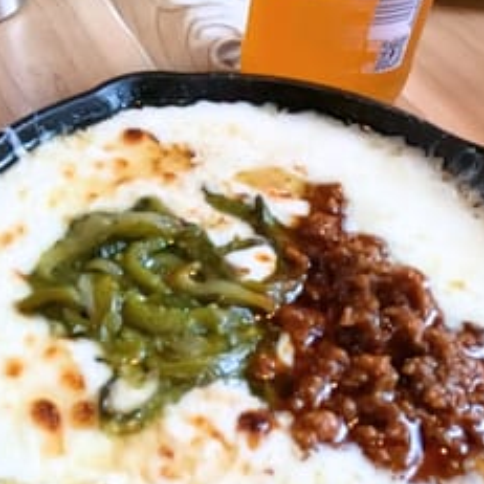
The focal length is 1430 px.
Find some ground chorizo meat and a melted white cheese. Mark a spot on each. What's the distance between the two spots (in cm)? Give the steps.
Ground chorizo meat: pixel (374, 357), depth ≈ 32.9 cm
Melted white cheese: pixel (200, 449), depth ≈ 31.1 cm
Offset across the image ≈ 4.5 cm
Depth offset = 32.9 - 31.1 = 1.8 cm
Total distance = √(offset across the image² + depth offset²) = √(4.5² + 1.8²) = 4.8 cm
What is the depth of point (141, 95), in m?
0.39
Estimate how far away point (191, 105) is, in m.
0.39
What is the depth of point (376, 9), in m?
0.39
